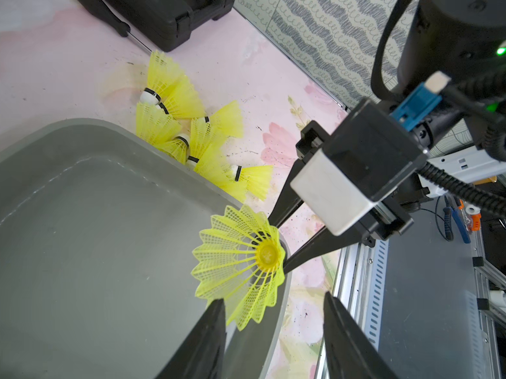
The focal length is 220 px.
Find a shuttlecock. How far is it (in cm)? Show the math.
Location: (238, 270)
Endpoints: (194, 250), (282, 282)
Size in the image = √((282 - 194)² + (282 - 250)²) = 94 px
True size ≈ 6.4 cm
Distance = focal length · true size / size in the image = 220 · 6.4 / 94 = 15.0 cm
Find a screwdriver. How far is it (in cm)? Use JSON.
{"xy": [108, 16], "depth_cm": 35.6}
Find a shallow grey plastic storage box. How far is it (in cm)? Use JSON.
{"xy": [89, 213], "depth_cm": 27.7}
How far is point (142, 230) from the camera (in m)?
0.30
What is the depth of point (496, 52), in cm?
10.5
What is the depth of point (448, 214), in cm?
70.1
